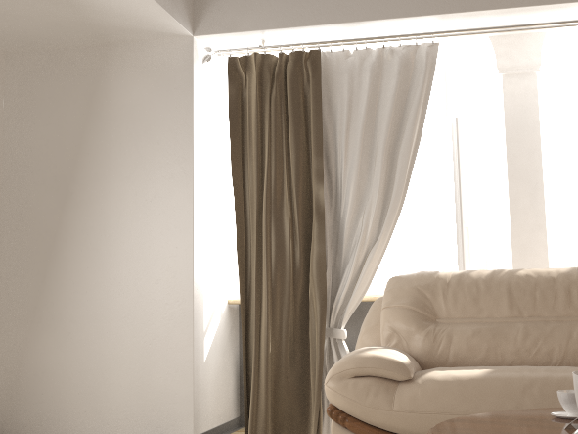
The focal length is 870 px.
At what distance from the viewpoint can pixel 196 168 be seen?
4948 millimetres

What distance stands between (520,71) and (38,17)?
2.75 metres

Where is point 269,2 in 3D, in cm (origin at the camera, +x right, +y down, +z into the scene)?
(-11, -122, 490)

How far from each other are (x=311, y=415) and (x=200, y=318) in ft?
2.68

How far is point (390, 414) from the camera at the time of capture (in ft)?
10.9

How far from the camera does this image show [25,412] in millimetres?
4975

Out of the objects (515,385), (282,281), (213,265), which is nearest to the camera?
(515,385)

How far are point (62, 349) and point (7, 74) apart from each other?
5.50ft

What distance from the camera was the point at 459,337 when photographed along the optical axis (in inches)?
150

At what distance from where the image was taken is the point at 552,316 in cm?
382

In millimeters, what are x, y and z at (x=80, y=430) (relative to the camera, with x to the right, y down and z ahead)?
(-1158, 1183, 4891)

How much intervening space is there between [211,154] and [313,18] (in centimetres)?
104

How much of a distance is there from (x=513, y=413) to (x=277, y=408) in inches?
89.5

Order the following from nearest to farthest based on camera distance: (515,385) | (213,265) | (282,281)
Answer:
(515,385) < (282,281) < (213,265)

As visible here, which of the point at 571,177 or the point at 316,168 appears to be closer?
the point at 316,168

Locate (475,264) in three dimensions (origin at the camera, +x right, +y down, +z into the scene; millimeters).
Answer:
(1171, 293, 5442)

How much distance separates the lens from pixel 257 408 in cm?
477

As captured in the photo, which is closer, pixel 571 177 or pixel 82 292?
pixel 82 292

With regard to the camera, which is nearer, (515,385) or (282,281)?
(515,385)

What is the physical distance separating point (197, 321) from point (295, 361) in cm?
59

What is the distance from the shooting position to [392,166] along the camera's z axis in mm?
4883

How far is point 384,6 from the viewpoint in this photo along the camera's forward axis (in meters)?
4.75

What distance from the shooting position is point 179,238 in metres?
4.88
